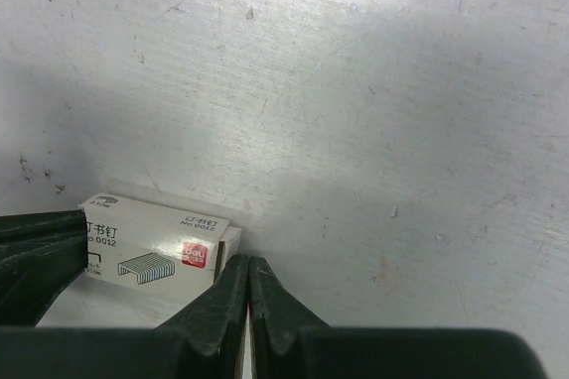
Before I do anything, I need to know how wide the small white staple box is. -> Roughly 3.2 cm
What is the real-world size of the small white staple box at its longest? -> Roughly 5.2 cm
